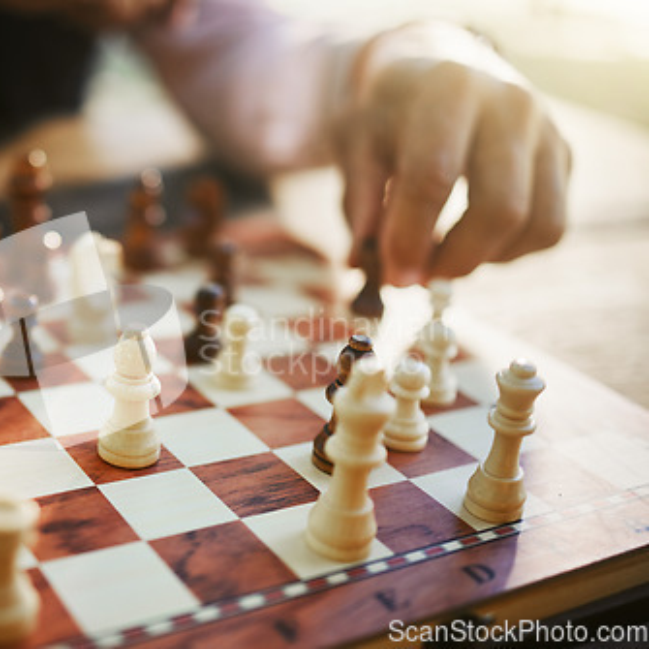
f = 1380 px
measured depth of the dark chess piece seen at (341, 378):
50.0 centimeters
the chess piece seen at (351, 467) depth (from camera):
44.4 centimeters
